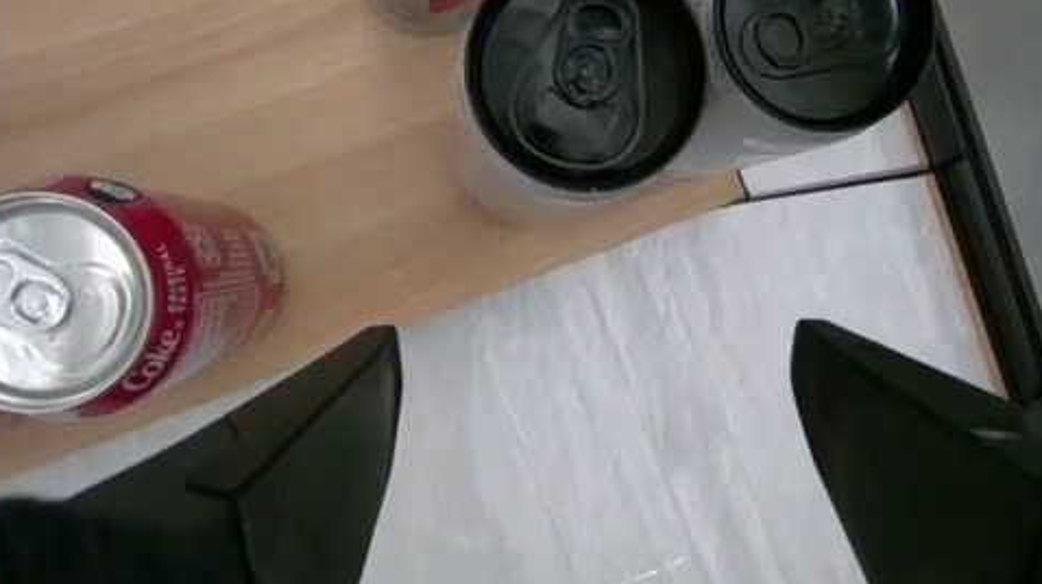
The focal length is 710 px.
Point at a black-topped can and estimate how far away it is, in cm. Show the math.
Position in the image: (585, 49)
Edges: (462, 79), (702, 85)
Apparent size = sqrt((702 - 462)**2 + (85 - 79)**2) = 240 px
True size ~ 5.3 cm
Distance from the camera = focal length * true size / apparent size = 710 * 5.3 / 240 = 15.7 cm
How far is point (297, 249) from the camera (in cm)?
29.3
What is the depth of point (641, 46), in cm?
15.4
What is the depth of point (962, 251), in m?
0.378
